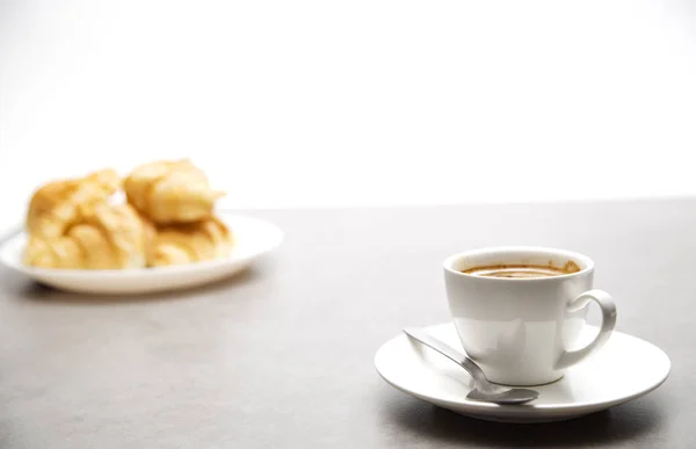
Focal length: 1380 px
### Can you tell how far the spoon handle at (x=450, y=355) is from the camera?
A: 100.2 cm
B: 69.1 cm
B: 69.1 cm

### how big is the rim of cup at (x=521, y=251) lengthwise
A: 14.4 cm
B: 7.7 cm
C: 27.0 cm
B: 7.7 cm

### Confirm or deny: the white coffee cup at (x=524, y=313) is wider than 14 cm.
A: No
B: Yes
A: No

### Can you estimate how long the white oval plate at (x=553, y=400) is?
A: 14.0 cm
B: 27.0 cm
A: 14.0 cm

